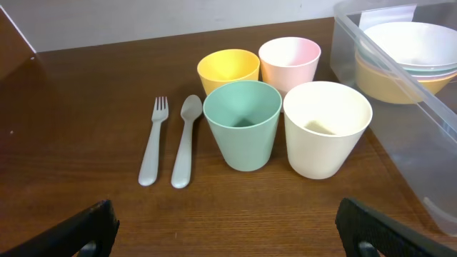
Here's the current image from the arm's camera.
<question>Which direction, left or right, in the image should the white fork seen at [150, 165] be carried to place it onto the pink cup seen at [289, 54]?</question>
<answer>right</answer>
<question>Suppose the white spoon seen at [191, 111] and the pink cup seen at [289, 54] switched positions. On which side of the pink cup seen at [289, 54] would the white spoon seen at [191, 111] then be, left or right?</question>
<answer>right</answer>
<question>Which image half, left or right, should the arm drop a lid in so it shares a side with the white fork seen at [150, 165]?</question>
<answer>left</answer>
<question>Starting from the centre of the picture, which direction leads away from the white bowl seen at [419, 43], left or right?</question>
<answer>left</answer>
